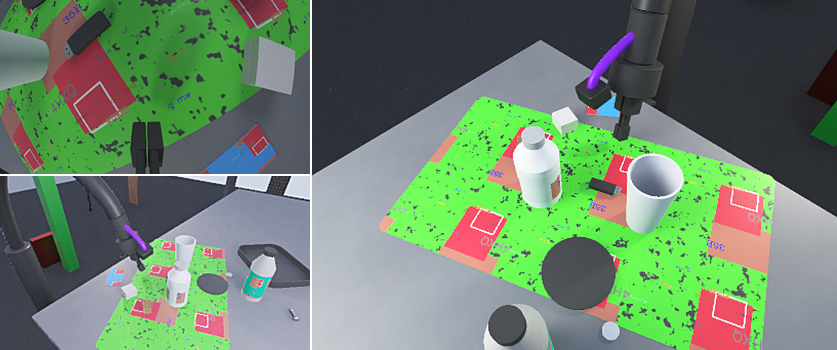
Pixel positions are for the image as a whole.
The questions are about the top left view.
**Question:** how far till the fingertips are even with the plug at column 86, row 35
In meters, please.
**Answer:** 0.042 m.

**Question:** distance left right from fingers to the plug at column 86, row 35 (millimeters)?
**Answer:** Left: 50 mm.

